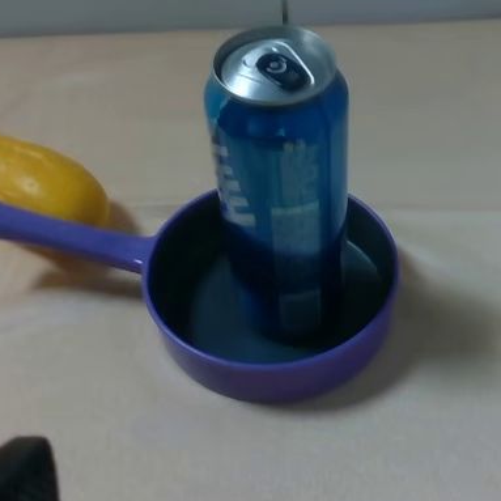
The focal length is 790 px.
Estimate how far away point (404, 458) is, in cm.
41.5
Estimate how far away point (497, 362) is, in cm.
45.5
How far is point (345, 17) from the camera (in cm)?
69.4
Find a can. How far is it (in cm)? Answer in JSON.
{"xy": [275, 93], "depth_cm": 34.1}
